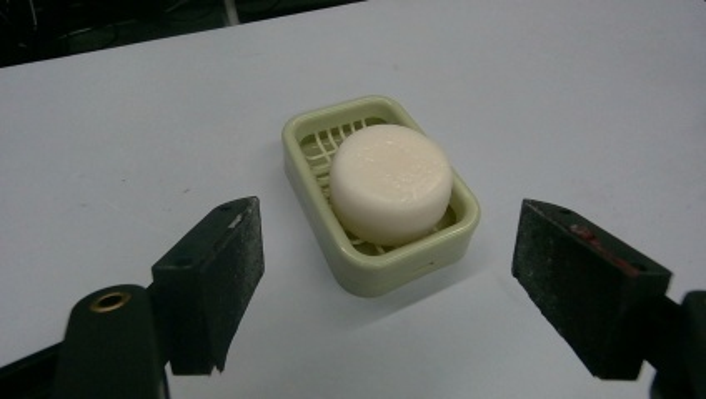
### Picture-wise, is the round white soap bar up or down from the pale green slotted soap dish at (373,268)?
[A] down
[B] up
B

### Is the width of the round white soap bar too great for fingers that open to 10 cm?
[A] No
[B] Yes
A

